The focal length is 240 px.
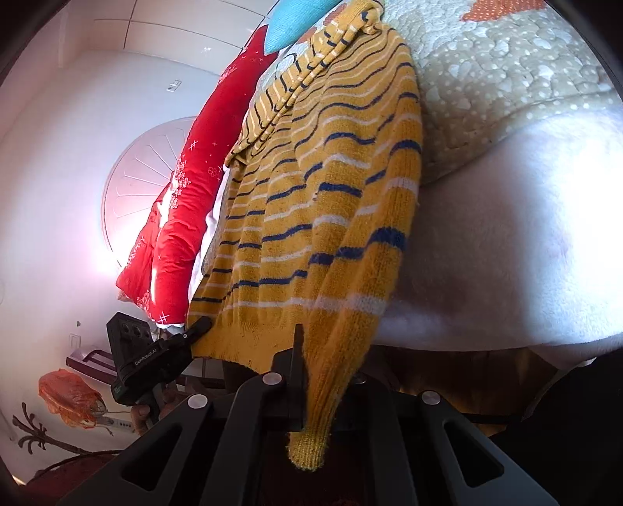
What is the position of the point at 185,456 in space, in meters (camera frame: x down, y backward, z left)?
(0.049, -0.042, 0.032)

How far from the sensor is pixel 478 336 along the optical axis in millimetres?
117

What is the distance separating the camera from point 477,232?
0.299ft

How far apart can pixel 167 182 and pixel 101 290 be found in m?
0.85

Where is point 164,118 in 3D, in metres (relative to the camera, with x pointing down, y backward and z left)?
(-1.226, -1.407, 1.171)

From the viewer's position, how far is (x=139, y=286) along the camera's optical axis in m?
0.82

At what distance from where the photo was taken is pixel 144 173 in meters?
1.28

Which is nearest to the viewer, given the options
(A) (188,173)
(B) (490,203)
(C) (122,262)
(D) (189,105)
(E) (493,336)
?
(B) (490,203)

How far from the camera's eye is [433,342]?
0.481 ft

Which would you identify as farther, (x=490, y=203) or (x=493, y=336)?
(x=493, y=336)

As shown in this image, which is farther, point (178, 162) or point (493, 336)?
point (178, 162)

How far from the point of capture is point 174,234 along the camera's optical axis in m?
0.64

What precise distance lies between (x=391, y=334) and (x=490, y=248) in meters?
0.10

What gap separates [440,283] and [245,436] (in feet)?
0.38

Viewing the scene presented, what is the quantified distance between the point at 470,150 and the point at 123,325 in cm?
39.2

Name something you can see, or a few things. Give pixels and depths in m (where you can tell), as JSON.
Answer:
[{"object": "red pillow", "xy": [202, 163], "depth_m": 0.652}, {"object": "sweater", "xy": [330, 218]}]

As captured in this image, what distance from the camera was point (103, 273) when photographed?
3.627 ft

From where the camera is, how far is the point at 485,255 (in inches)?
3.59
